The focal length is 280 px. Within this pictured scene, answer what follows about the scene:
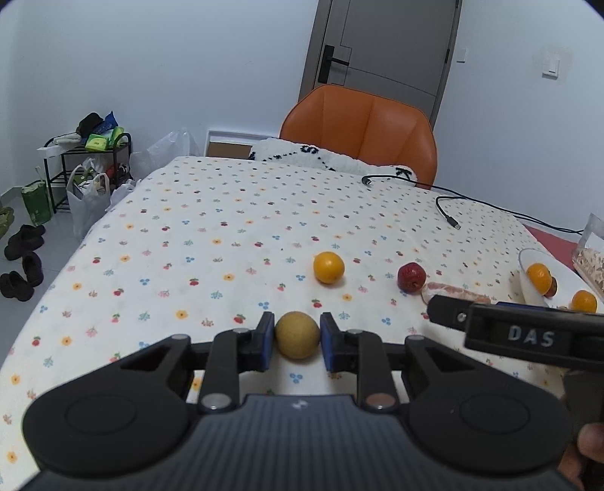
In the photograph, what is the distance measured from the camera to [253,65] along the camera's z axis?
1306 millimetres

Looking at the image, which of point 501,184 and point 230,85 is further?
point 230,85

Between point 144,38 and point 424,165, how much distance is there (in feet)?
5.420

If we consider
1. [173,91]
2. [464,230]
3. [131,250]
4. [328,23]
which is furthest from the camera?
[173,91]

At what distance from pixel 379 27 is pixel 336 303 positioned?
172.5 cm

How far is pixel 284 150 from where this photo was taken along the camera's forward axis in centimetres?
74.0

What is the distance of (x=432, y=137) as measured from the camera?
730 mm

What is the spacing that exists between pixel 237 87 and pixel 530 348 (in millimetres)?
1673

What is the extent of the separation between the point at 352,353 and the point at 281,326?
53mm

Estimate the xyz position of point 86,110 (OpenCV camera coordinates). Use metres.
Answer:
(-1.388, -0.921, 1.251)

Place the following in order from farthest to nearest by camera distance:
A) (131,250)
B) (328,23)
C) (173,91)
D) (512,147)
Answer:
(173,91)
(328,23)
(512,147)
(131,250)

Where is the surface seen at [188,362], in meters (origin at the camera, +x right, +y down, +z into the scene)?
(-0.040, 0.039, 0.090)

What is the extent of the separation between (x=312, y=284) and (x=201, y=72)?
1.601 m

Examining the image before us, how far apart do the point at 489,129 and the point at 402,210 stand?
1.206 meters

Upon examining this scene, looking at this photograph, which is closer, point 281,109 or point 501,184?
point 501,184

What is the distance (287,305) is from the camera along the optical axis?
0.629 feet

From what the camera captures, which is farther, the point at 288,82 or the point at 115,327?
the point at 288,82

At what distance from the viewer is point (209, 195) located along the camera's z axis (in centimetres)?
30.8

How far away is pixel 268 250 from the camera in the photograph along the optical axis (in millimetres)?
240

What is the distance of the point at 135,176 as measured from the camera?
1333 mm

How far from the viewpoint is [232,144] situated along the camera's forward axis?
1.485m

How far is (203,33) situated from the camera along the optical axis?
3.750 ft

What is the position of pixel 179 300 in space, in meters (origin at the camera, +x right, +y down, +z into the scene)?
(-0.080, 0.032, 0.174)
